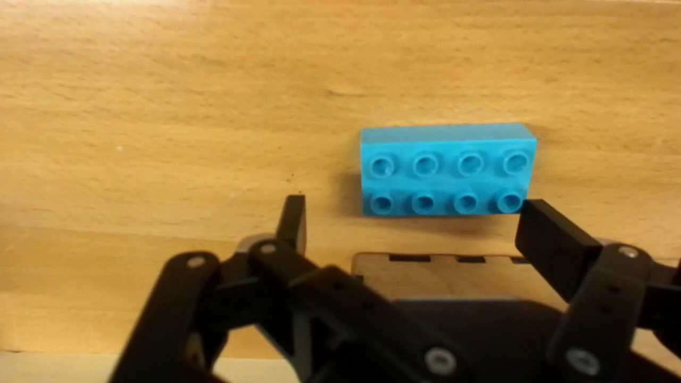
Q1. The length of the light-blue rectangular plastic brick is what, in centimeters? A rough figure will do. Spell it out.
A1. six centimetres

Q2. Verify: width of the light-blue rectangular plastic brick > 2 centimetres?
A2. yes

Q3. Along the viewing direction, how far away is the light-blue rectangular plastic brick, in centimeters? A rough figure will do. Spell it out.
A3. sixteen centimetres

